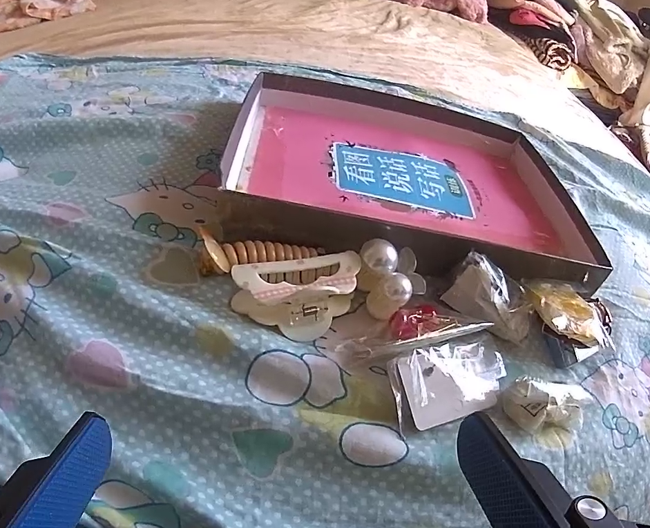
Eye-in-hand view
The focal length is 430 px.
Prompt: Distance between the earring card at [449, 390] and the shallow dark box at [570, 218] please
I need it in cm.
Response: 23.5 centimeters

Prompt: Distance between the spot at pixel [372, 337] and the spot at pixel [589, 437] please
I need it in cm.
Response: 16.4 centimeters

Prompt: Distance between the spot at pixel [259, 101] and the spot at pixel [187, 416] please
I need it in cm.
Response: 32.7 centimeters

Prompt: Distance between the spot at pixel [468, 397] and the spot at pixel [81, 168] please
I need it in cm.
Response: 32.4 centimeters

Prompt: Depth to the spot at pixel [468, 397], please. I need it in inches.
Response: 8.6 inches

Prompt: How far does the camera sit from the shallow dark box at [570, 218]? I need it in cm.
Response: 34.7 centimeters

